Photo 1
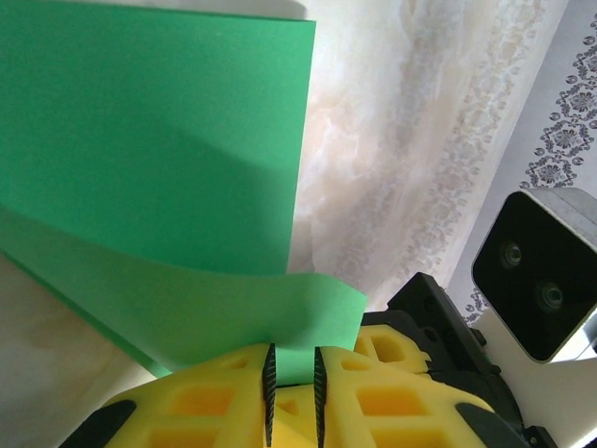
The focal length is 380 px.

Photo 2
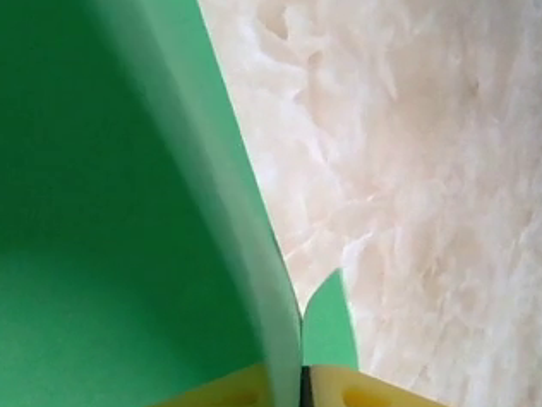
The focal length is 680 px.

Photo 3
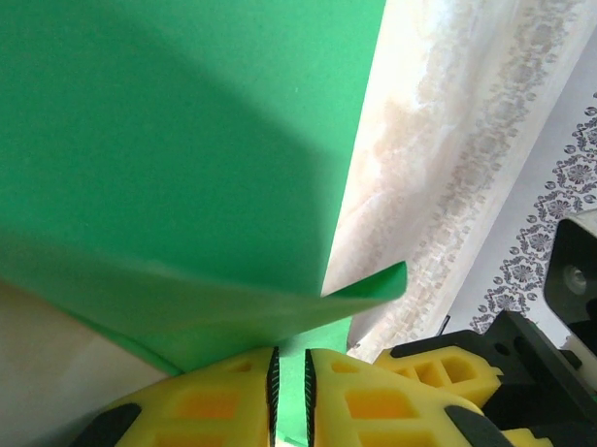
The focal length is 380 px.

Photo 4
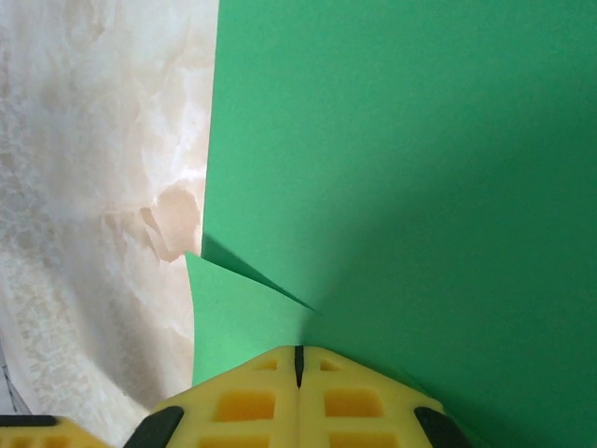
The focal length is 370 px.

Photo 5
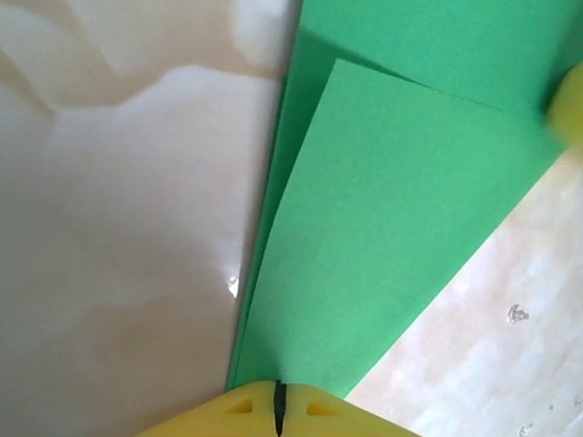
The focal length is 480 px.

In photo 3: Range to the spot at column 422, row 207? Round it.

0.18 m

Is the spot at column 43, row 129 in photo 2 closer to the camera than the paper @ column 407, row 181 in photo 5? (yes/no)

no

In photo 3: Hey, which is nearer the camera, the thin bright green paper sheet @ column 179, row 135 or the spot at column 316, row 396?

the thin bright green paper sheet @ column 179, row 135

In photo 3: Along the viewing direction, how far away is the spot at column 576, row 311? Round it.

0.13 m

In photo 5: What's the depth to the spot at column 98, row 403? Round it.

0.07 m

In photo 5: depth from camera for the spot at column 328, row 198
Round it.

0.09 m

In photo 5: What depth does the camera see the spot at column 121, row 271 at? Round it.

0.07 m

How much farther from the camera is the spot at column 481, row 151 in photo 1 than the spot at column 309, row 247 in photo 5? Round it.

0.30 m

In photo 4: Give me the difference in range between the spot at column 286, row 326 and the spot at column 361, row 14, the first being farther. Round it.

0.03 m

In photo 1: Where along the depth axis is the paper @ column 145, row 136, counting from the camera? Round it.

0.07 m

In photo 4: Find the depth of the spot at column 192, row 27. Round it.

0.10 m

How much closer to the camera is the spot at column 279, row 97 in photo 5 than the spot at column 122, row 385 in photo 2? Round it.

0.07 m

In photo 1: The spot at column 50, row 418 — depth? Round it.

0.07 m

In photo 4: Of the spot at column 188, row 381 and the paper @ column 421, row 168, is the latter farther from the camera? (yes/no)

no

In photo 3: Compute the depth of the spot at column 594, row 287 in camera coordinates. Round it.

0.12 m

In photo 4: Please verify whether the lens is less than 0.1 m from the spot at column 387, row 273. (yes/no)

yes

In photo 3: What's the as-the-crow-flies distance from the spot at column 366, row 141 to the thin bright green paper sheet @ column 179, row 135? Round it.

0.06 m

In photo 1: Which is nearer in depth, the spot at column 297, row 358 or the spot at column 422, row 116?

the spot at column 297, row 358

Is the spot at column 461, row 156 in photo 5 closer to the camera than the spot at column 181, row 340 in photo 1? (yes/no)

no

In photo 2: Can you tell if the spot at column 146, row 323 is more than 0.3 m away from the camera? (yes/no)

no

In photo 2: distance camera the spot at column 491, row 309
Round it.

0.35 m

